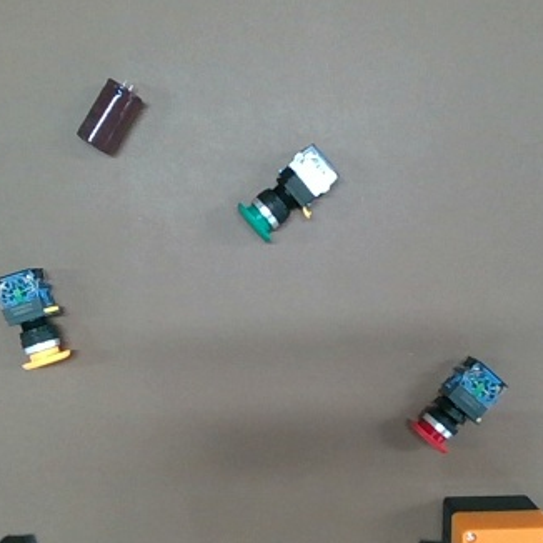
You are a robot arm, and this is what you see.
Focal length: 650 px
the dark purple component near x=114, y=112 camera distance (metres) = 0.494
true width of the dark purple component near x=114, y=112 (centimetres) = 2.9
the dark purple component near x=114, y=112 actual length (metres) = 0.053
